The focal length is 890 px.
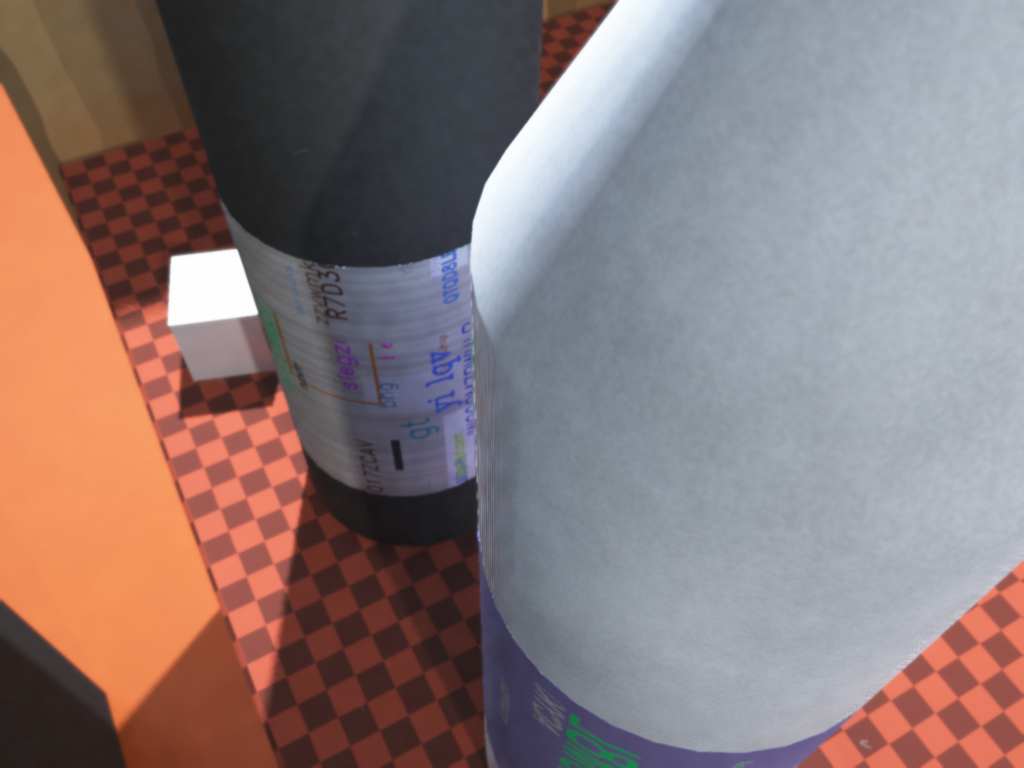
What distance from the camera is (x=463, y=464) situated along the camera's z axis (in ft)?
1.011

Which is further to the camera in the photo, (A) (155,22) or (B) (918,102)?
(A) (155,22)

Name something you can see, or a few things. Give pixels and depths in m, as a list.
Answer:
- block (216, 317): 0.363 m

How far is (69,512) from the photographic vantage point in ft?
3.457

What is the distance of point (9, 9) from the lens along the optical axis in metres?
0.455

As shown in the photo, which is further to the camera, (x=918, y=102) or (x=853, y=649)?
(x=853, y=649)

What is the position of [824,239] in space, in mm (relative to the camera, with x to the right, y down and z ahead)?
(28, -13, 80)

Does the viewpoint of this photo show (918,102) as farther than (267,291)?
No

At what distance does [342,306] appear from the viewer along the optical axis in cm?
23.4

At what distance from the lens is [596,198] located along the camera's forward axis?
0.306ft

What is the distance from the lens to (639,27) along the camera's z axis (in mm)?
90

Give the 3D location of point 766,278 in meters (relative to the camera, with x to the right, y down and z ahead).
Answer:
(0.024, -0.010, 0.083)

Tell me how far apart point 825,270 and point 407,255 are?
151mm

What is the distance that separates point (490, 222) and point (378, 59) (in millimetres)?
79

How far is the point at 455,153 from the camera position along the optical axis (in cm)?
20.2

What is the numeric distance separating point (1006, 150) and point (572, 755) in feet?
0.489

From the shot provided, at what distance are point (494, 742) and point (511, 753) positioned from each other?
0.023 meters

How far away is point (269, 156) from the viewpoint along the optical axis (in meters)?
0.197
